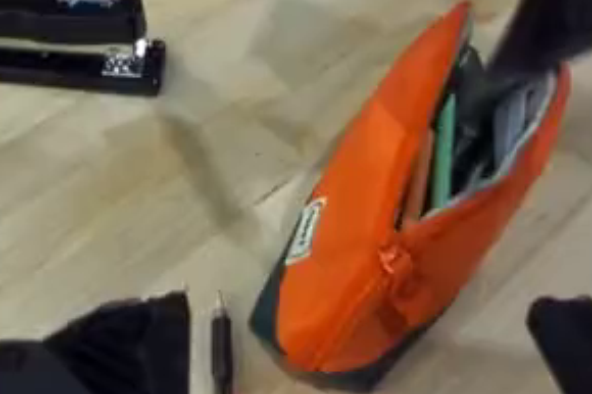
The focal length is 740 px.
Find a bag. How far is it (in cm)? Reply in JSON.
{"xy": [372, 270], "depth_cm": 33.5}
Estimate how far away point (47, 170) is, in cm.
46.5
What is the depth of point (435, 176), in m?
0.373
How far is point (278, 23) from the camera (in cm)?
53.0
